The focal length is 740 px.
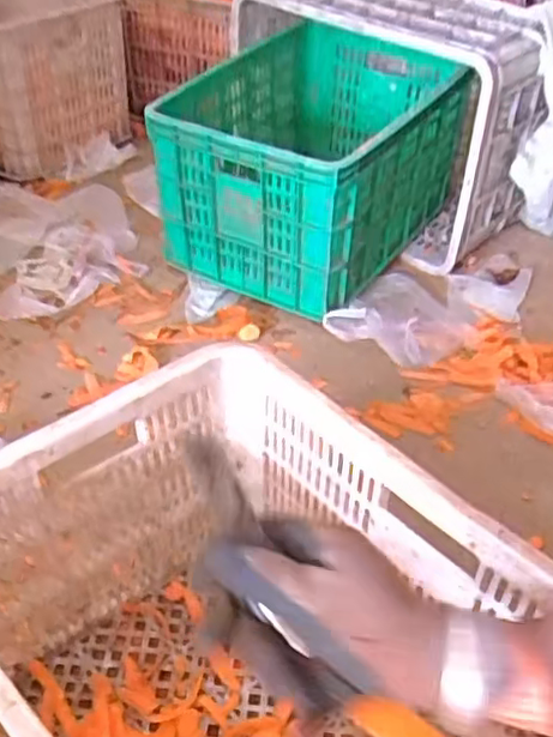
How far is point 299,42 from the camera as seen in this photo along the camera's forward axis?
1410mm

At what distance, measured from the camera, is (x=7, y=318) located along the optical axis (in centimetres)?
120.4

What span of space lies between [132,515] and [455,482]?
0.449m

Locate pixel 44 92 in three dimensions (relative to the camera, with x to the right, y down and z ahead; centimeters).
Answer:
(-46.0, -52.3, 157.9)

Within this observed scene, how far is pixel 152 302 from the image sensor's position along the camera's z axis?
1.256 metres

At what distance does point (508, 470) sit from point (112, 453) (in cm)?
55.5

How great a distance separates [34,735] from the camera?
407 millimetres

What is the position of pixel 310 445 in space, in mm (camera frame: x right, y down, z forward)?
(31, 77, 676)

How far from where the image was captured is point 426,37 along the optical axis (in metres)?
1.246

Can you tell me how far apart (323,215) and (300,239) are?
0.199ft

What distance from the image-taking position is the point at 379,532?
633mm

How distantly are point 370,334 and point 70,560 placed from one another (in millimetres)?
636

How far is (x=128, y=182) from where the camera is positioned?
1.534 metres

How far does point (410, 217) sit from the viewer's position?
4.549 feet

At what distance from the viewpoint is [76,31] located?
62.30 inches

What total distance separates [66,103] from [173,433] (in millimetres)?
1135

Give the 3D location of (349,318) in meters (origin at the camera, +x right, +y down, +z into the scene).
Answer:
(0.114, -0.065, 1.187)
